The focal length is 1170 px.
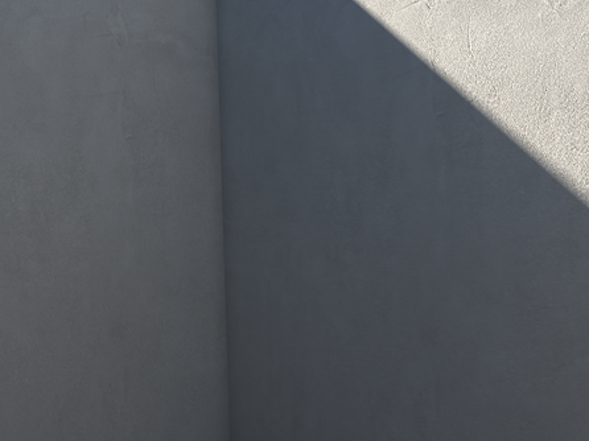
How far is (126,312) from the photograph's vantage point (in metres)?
5.18

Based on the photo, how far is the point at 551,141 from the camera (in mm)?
4236

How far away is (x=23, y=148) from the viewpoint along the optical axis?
4838 millimetres

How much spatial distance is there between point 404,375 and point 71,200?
1.59 meters

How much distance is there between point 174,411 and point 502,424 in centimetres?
162

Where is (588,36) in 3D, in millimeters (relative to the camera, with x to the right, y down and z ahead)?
(1004, -633, 4117)

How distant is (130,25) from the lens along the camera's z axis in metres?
5.22

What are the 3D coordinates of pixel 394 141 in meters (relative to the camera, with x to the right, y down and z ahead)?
(0.40, -0.32, 4.77)

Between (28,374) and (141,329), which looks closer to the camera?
(28,374)

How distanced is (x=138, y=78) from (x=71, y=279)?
0.97 metres

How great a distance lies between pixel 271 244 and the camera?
5326 millimetres

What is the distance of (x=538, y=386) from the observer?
4.30 metres

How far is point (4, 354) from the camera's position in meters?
4.76

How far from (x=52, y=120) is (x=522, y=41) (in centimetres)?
197

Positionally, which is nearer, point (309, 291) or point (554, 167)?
point (554, 167)

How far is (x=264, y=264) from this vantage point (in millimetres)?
5361

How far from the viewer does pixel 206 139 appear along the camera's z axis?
5.51 m

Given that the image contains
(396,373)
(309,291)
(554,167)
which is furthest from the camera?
(309,291)

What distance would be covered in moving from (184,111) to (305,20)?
736mm

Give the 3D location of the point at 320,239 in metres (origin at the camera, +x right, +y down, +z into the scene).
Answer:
(0.11, 0.08, 5.10)

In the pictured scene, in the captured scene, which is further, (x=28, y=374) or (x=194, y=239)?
(x=194, y=239)

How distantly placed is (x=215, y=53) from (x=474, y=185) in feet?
5.40

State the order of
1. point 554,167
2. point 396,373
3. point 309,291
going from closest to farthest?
point 554,167
point 396,373
point 309,291
